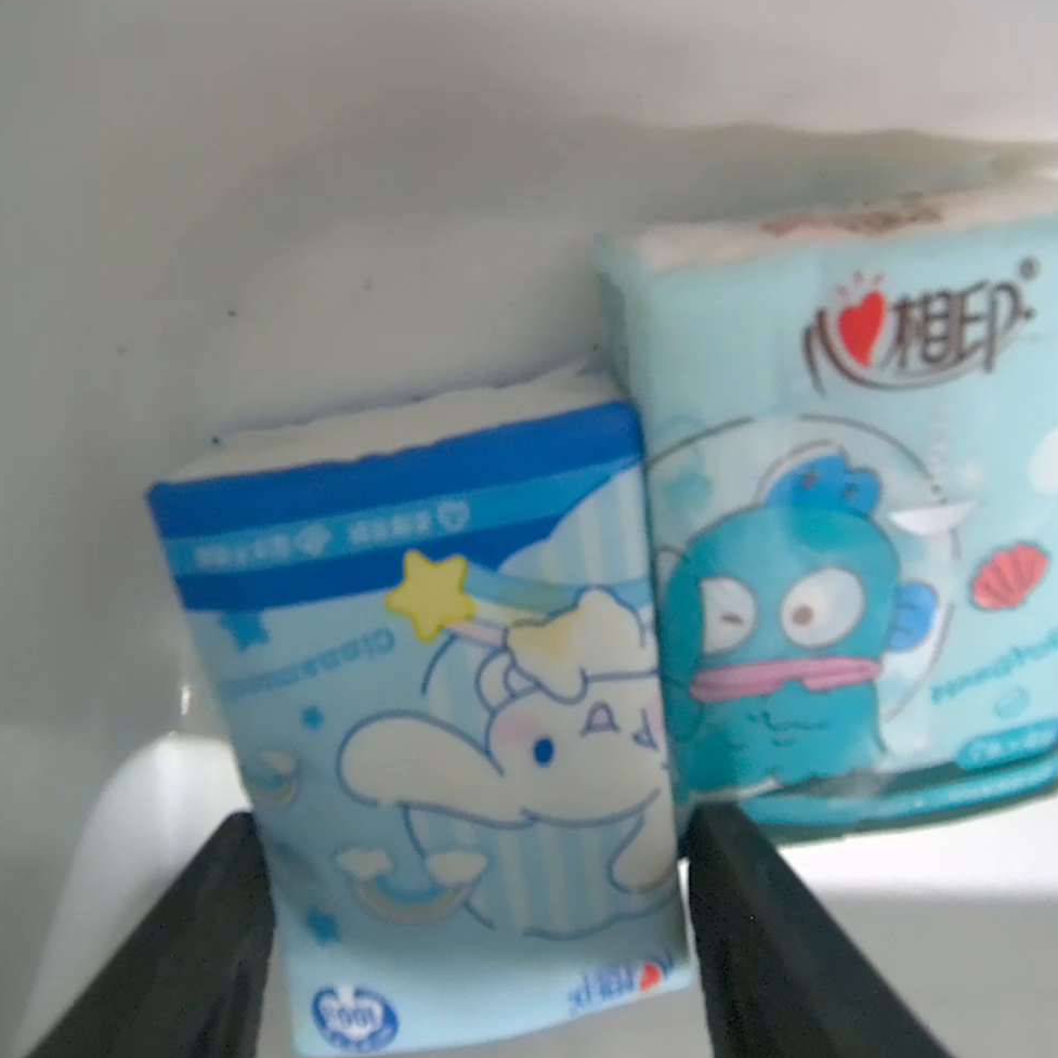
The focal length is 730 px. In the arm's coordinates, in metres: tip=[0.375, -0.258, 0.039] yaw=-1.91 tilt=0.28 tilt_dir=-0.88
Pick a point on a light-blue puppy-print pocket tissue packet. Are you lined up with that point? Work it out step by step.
Light-blue puppy-print pocket tissue packet: pixel (432, 680)
Going straight down, the gripper lands at: (480, 838)
Offset right in the image: about -0.007 m
Offset up in the image: about 0.028 m
Image right, in the arm's axes = (cos(yaw), sin(yaw)) = (cos(-1.91), sin(-1.91)) = (-0.333, -0.943)
Image up, in the arm's axes = (-sin(yaw), cos(yaw)) = (0.943, -0.333)
Move = offset right * image right + offset up * image up = -0.007 * (-0.333, -0.943) + 0.028 * (0.943, -0.333) = (0.029, -0.003) m
New position = tip + move = (0.375, -0.258) + (0.029, -0.003) = (0.404, -0.261) m
Distance to move = sqrt(0.029^2 + (-0.003)^2) = 0.029 m
Lined up (within 0.02 m)? 0.029 >= 0.02, so no
